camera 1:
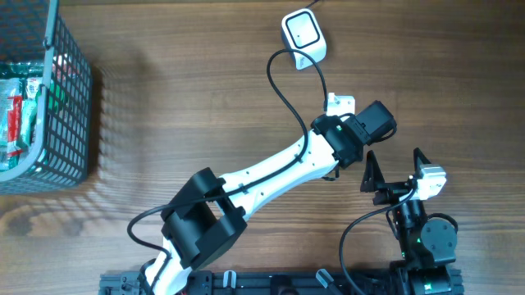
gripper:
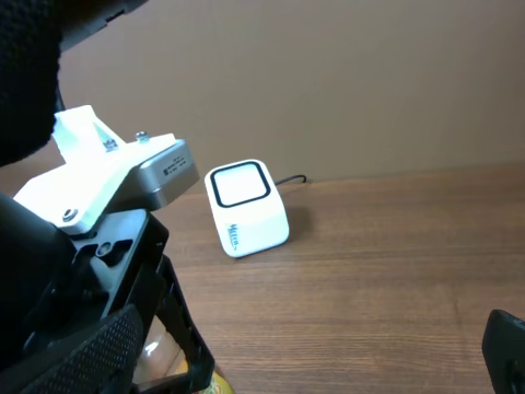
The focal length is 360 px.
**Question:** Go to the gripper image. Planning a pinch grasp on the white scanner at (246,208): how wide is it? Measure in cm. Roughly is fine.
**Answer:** 9

